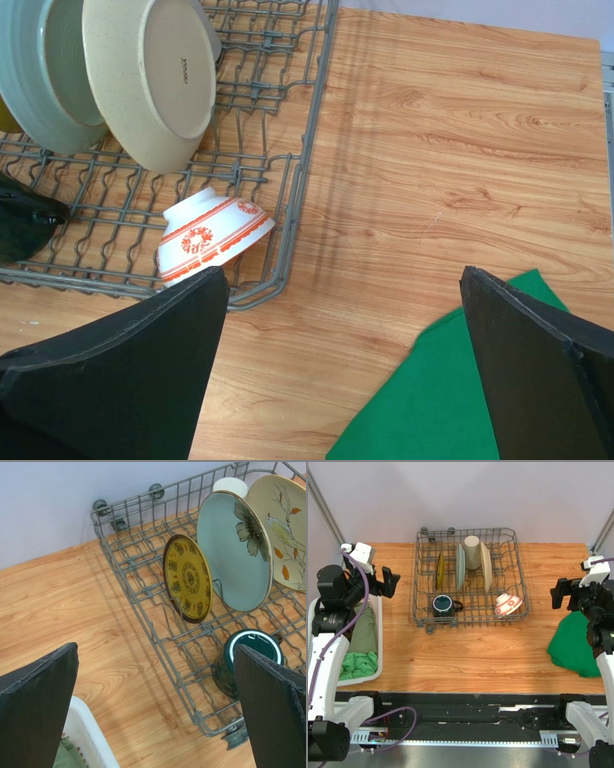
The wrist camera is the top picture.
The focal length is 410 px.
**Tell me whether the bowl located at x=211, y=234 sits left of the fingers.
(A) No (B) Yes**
B

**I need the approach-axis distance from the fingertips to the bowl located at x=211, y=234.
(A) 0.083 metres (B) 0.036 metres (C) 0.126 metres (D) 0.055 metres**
C

